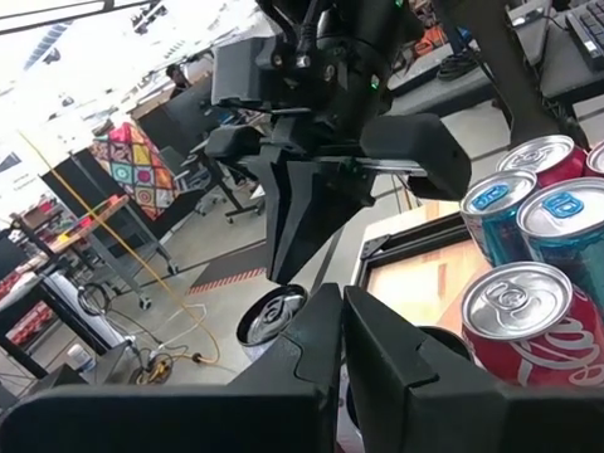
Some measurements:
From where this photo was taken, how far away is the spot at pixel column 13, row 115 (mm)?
4298mm
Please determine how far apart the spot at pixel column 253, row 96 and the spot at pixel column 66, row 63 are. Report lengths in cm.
533.8cm
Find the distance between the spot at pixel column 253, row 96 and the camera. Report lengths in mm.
209mm
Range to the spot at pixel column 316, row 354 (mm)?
67mm
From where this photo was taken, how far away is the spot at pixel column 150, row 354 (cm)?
301.6cm
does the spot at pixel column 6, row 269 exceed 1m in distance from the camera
Yep
